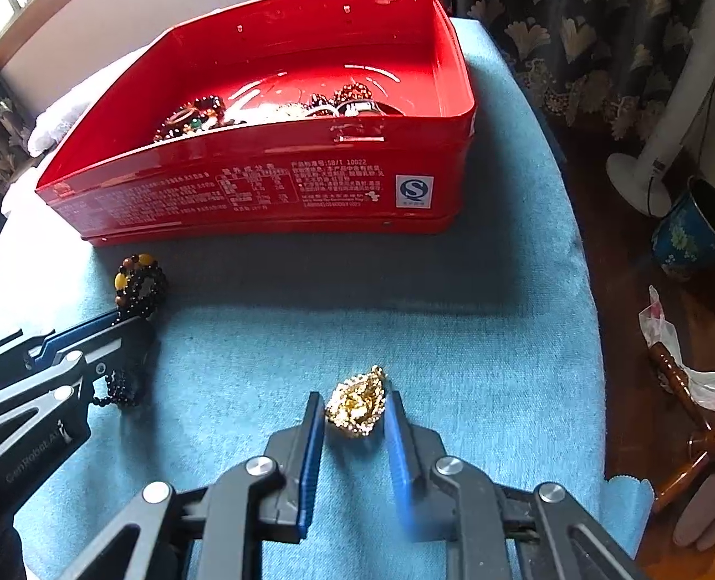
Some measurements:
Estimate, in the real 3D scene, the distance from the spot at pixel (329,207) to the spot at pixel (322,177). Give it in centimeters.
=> 1.8cm.
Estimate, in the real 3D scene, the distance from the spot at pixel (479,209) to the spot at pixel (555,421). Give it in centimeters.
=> 10.6cm.
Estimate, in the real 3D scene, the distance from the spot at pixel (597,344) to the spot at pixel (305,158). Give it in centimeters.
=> 14.9cm.
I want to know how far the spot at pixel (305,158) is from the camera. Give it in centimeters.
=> 12.1cm.
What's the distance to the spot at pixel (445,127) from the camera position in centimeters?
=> 10.2cm.
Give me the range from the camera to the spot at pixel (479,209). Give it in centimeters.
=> 16.0cm.
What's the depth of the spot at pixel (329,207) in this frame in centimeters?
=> 14.6cm.
